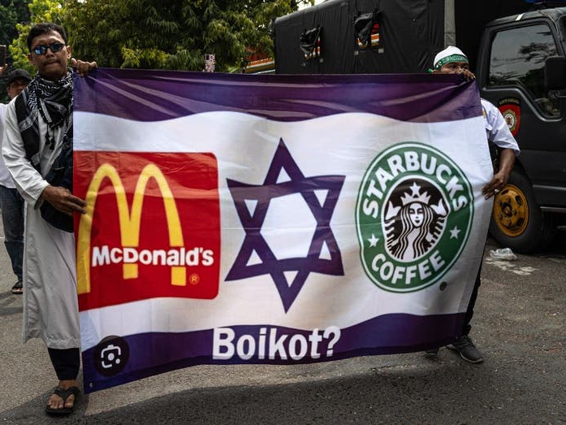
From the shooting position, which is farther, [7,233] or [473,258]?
[7,233]

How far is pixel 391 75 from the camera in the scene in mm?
3902

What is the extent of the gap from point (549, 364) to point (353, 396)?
1239mm

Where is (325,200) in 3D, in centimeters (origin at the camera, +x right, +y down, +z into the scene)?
(22, -6, 377)

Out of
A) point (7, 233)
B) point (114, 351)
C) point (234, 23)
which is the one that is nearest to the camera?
point (114, 351)

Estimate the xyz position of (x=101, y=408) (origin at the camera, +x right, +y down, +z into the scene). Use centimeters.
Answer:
(-91, 98, 368)

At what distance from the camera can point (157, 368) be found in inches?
139

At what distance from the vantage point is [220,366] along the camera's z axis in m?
4.27

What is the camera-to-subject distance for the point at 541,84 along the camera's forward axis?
7.04 meters

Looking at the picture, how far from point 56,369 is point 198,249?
38.8 inches

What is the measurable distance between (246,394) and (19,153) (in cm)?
168

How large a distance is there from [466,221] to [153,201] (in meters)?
1.68

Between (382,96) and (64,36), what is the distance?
1.70 meters

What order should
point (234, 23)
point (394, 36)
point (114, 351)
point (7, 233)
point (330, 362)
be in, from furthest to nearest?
point (234, 23)
point (394, 36)
point (7, 233)
point (330, 362)
point (114, 351)

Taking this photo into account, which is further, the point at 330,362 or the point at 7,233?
the point at 7,233

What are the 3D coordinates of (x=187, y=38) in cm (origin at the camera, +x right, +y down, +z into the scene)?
(-270, -494, 2075)

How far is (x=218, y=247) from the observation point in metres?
3.62

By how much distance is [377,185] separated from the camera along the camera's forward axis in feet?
12.6

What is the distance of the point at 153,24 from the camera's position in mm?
20444

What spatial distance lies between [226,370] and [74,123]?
64.3 inches

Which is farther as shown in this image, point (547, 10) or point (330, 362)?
point (547, 10)

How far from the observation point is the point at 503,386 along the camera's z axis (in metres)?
3.81

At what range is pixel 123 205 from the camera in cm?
355
